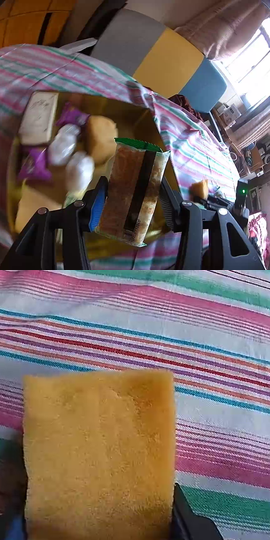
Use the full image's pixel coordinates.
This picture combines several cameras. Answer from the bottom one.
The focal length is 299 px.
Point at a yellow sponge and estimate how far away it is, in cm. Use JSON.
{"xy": [99, 461], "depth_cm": 10.1}
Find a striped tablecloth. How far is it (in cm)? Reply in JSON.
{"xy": [244, 316], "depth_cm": 16.2}
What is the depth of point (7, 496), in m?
0.128
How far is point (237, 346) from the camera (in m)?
0.153
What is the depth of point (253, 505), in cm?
11.6
